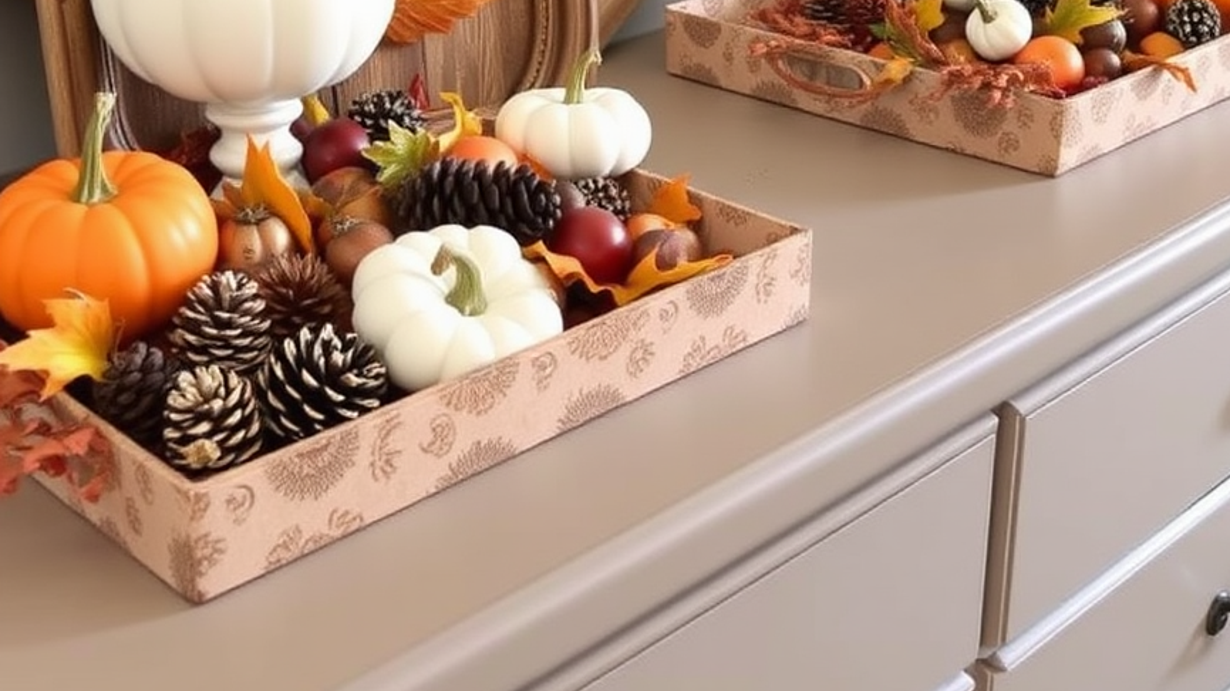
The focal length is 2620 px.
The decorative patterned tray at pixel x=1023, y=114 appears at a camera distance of 145 centimeters.
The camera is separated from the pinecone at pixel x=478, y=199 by 123 centimeters.
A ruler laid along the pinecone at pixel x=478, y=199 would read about 8 centimeters.
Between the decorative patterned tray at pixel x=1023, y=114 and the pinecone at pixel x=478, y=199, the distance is 36 centimeters.
